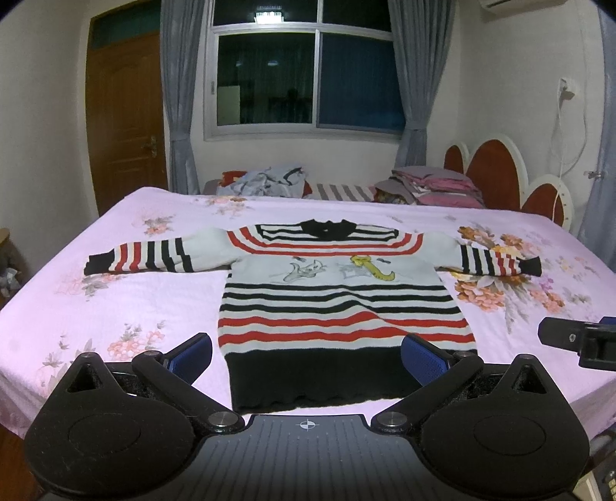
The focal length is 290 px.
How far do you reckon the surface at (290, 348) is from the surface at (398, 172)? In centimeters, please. about 164 cm
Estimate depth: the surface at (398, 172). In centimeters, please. about 173 cm
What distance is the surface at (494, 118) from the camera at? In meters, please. about 1.50 m
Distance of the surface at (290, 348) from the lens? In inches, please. about 15 in
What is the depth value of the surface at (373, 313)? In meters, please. about 0.45 m
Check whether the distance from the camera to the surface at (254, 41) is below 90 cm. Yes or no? no
